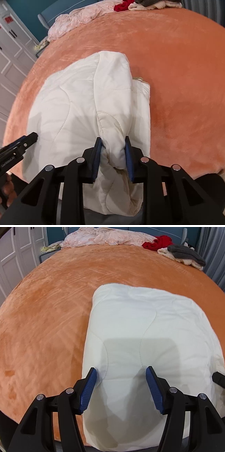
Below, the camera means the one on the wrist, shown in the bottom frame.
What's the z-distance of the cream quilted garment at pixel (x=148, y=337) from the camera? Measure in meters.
0.133 m
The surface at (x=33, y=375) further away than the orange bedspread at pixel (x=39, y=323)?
nope
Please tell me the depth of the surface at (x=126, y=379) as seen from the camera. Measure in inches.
4.4 in
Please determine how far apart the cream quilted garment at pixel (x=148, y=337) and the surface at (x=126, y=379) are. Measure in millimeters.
59 mm
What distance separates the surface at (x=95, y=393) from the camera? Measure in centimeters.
10.7 cm
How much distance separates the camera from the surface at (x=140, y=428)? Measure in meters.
0.082 m
